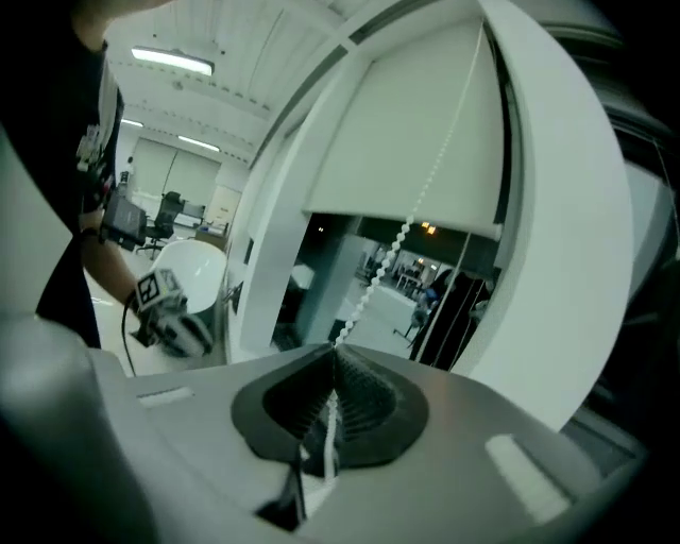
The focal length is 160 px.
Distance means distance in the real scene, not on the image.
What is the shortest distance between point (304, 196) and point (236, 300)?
2.833 ft

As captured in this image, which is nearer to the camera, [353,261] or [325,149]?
[325,149]

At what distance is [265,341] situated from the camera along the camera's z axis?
845mm

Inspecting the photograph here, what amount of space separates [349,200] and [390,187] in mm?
144

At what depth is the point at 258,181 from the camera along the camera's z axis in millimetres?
1861

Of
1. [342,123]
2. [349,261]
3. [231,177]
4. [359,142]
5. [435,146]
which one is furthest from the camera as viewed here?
[231,177]

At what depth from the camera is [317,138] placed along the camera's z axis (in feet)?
2.101

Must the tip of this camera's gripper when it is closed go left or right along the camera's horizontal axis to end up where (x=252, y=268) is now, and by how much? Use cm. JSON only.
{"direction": "left", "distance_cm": 41.3}

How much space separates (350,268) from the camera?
1.026 m

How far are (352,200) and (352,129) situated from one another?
389mm

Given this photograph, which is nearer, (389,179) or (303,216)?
(389,179)

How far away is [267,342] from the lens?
85.6cm

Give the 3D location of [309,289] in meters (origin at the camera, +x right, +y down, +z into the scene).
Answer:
(-0.196, 0.152, 1.073)

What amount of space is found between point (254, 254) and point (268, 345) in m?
0.556

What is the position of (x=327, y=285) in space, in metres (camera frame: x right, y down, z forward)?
(-0.065, 0.110, 0.965)

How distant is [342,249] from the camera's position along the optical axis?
939 millimetres

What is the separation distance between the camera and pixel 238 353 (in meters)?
0.749

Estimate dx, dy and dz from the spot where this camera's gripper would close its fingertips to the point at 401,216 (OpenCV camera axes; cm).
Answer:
(13.6, -15.8, 20.1)

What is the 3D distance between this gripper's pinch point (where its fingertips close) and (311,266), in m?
1.012

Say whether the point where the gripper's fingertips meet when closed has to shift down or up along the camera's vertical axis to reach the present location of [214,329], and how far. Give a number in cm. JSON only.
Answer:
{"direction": "down", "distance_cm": 51.2}

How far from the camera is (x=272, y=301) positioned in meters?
0.796

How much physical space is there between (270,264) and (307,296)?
0.429m

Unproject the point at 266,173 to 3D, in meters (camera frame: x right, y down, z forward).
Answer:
(-0.974, -1.263, 1.871)

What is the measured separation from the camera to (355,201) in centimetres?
42.7

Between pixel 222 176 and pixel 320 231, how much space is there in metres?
5.036

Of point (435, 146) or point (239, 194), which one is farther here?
point (239, 194)

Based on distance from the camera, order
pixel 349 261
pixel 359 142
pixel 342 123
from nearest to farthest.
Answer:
pixel 359 142
pixel 342 123
pixel 349 261
